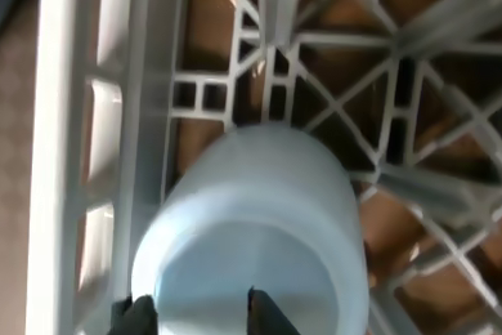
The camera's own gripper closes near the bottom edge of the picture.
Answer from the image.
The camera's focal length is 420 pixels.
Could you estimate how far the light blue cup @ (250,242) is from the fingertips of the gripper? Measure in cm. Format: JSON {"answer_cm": 2.4}
